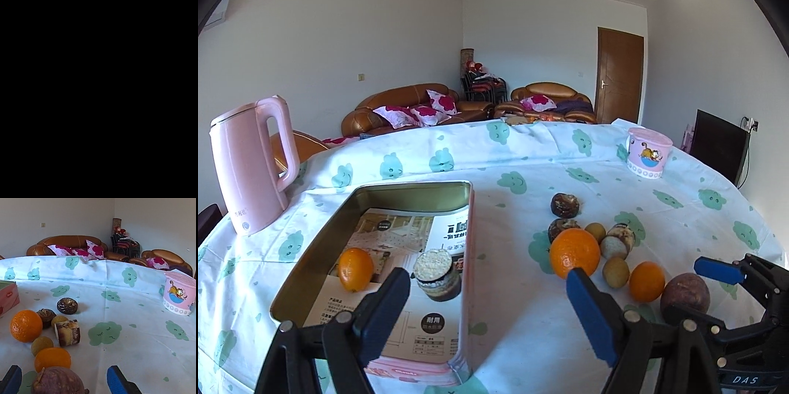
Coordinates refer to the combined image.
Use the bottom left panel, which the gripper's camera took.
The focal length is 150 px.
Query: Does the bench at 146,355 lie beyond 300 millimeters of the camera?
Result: nope
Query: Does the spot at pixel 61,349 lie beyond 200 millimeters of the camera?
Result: nope
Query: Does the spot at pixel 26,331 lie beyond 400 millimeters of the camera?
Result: nope
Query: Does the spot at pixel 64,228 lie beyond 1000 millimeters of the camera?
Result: yep
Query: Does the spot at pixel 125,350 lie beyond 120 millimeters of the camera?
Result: yep
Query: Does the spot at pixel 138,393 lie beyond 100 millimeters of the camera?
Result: nope
